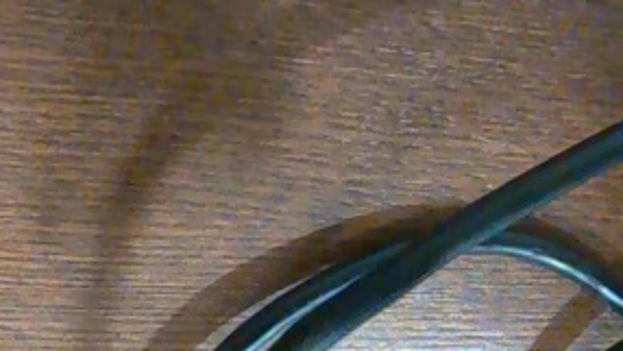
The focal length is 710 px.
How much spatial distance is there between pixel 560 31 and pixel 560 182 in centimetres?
2.8

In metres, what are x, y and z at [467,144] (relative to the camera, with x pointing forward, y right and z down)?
(0.138, 0.028, -0.005)

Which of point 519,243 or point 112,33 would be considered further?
point 519,243

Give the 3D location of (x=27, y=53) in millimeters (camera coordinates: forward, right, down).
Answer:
(113, -47, -20)

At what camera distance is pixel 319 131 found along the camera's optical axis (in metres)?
0.129

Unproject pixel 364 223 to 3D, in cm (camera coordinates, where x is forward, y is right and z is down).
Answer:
(13.6, 0.9, 0.9)

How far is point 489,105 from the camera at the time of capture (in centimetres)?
13.7

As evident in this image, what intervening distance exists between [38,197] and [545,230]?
0.098 metres

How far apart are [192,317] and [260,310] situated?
1.3 cm

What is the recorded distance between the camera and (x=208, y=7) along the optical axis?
0.391 ft

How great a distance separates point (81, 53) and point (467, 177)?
0.074 m

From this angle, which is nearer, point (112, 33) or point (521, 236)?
point (112, 33)

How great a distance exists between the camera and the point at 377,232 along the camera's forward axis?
0.137 metres

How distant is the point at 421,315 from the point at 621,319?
45mm

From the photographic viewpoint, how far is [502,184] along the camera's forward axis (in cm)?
14.2

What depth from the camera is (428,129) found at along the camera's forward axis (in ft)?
0.443

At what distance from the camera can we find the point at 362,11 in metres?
0.127

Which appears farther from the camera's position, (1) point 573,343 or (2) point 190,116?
(1) point 573,343

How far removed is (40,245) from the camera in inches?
4.71

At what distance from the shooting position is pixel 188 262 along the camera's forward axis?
0.420ft

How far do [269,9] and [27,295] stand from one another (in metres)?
0.066
